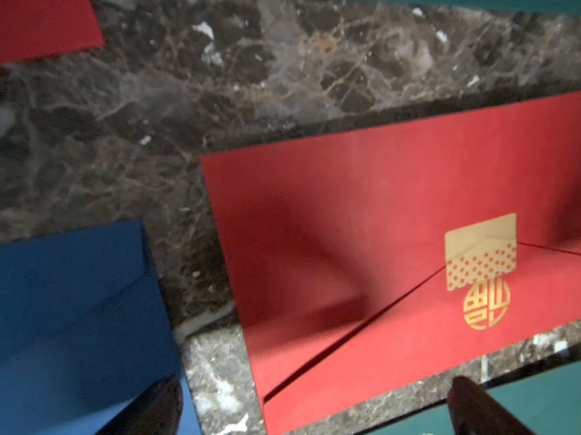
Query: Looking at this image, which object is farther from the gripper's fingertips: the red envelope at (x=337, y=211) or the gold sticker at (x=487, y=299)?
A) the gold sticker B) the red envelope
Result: A)
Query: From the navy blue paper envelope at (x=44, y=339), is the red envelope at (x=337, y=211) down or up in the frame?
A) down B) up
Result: B)
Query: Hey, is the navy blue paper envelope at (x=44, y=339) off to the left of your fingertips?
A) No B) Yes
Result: B)
